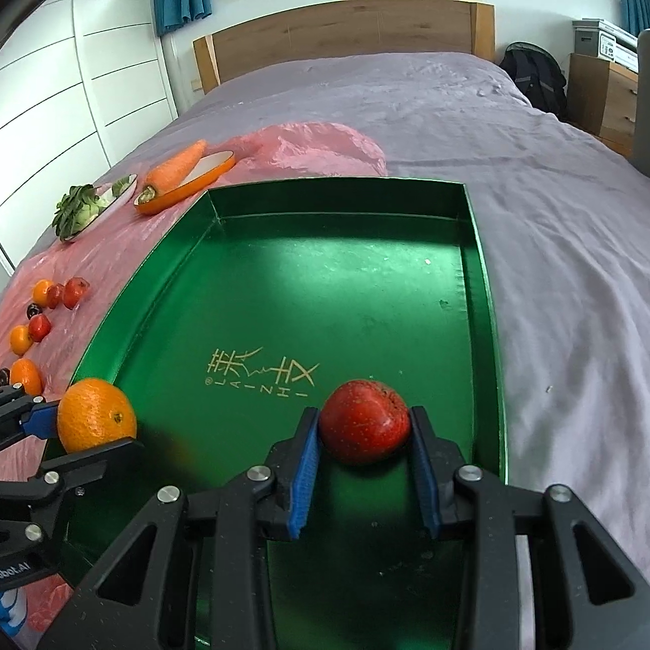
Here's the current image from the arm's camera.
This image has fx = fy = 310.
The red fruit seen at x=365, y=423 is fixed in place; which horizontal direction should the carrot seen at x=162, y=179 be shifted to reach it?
Right.

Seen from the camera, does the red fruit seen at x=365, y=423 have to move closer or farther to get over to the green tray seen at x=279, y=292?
Farther.

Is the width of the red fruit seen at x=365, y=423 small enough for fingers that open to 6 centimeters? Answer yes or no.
Yes.

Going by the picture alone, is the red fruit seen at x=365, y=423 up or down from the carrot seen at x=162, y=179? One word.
Down.

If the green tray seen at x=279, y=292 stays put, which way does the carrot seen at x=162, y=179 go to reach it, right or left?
Right.

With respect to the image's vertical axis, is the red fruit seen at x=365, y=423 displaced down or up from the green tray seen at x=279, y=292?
Down.

